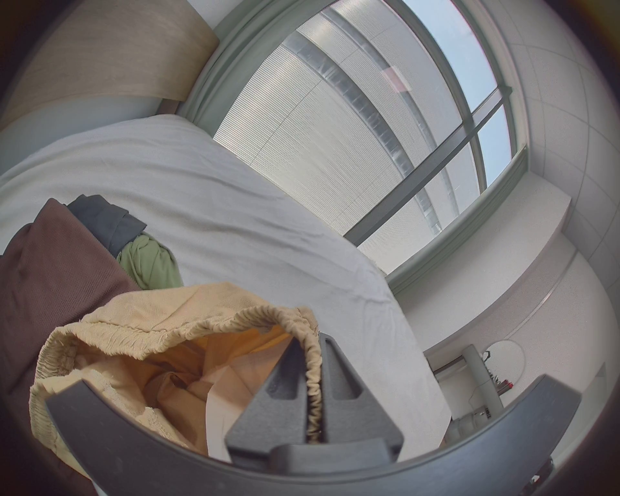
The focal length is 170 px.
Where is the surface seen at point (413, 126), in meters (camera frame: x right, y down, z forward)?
(0.810, -0.960, 1.003)

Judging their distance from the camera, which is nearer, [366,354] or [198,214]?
[198,214]

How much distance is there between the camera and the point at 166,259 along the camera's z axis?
8.04 inches

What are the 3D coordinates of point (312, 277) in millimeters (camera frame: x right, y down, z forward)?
(6, 99, 564)

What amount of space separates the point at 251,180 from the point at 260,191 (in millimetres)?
84

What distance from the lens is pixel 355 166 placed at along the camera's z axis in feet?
3.811

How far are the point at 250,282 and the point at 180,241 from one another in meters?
0.173

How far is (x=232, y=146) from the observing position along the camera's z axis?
91.3cm

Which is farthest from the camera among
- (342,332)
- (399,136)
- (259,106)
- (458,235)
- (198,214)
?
(458,235)

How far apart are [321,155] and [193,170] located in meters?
0.864

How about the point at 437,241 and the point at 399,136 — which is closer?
the point at 399,136

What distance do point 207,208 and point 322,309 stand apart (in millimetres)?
431

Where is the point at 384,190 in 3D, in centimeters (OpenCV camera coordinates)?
(63.9, -49.7, 132.7)

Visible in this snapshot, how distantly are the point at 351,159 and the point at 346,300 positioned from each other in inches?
39.50

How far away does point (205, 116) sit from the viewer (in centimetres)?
67.9

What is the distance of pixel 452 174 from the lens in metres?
1.221

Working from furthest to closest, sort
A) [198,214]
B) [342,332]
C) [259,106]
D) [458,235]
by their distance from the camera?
[458,235] → [259,106] → [342,332] → [198,214]

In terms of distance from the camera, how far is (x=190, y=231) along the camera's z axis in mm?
316

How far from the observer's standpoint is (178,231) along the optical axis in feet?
0.951

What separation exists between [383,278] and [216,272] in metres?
1.419

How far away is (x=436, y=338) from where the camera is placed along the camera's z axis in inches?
55.70

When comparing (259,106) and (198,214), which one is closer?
(198,214)

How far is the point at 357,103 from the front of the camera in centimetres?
88.0
